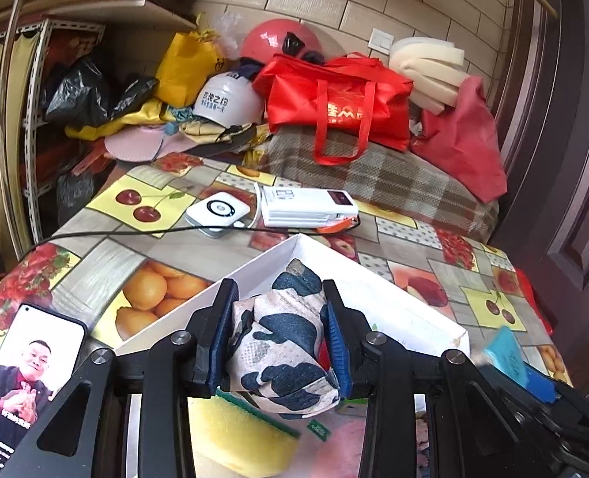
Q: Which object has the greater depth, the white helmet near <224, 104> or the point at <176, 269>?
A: the white helmet near <224, 104>
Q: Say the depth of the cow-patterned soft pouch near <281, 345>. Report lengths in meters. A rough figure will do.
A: 0.08 meters
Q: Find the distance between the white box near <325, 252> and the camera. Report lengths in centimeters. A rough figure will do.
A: 32 centimeters
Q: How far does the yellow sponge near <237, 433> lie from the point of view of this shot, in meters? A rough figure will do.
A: 0.15 meters
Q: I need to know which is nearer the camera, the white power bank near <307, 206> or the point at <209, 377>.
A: the point at <209, 377>
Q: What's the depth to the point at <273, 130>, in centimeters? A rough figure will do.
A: 64 centimeters
